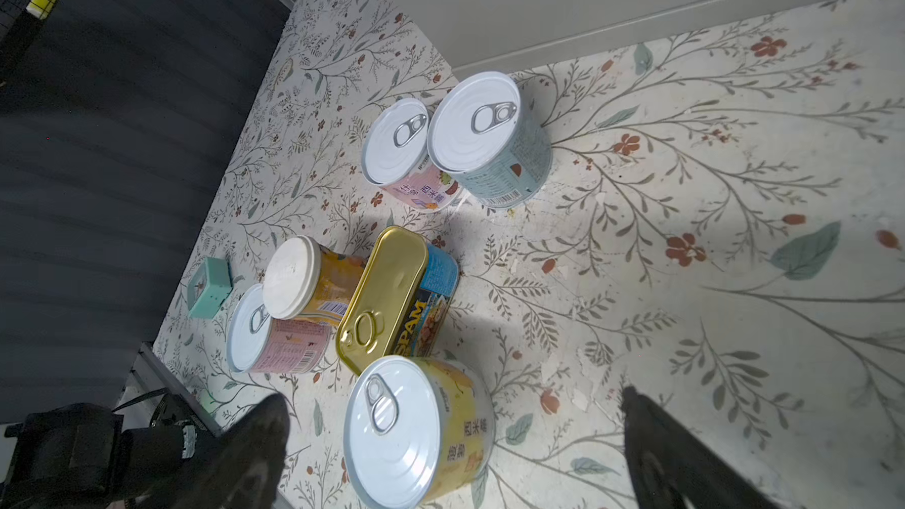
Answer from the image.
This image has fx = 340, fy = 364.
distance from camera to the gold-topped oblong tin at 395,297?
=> about 24.2 cm
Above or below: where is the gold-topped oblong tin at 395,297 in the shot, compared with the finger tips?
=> above
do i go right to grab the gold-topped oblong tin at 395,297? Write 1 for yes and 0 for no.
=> 0
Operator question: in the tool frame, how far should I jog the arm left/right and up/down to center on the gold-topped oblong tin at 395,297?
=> left: 4.2 cm, down: 6.8 cm
